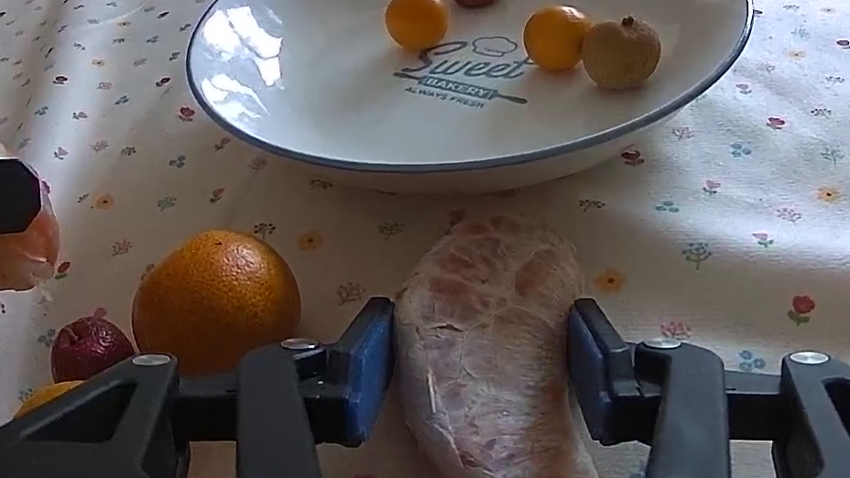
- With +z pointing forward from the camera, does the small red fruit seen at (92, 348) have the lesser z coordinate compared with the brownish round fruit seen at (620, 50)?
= yes
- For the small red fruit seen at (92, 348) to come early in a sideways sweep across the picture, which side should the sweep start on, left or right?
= left
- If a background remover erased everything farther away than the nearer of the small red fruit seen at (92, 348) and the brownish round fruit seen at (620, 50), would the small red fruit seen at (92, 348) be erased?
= no
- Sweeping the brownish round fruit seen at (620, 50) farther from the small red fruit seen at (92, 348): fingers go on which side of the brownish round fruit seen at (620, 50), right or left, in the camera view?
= left
